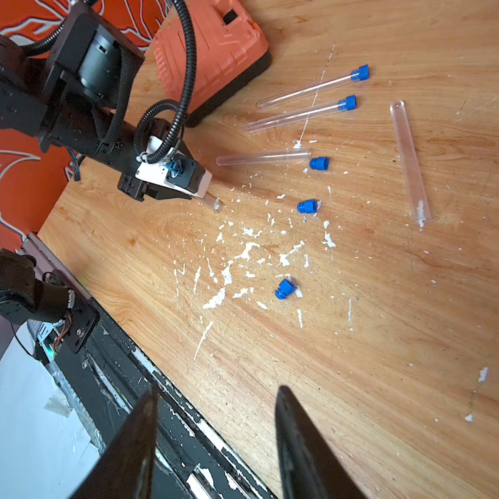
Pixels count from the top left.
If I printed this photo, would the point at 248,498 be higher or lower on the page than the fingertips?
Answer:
lower
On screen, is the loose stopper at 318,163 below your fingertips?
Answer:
no
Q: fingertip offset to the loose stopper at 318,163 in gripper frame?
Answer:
right 0.124 meters / up 0.015 meters / forward 0.294 meters
